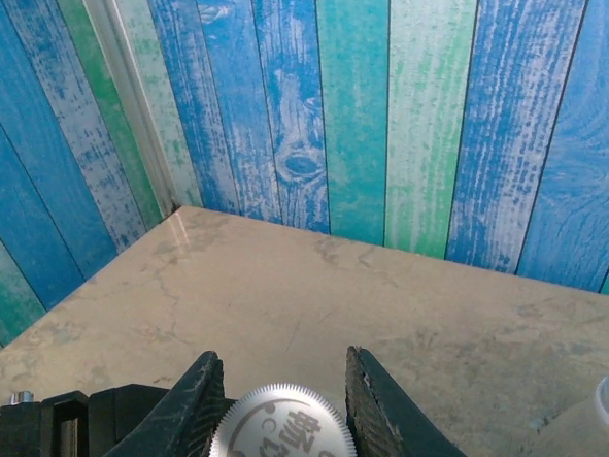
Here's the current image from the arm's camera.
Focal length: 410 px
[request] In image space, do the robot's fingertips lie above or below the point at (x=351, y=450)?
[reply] Above.
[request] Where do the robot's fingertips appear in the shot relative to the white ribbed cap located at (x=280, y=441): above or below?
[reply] Above.
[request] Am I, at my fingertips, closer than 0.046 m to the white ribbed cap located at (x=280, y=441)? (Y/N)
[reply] Y.
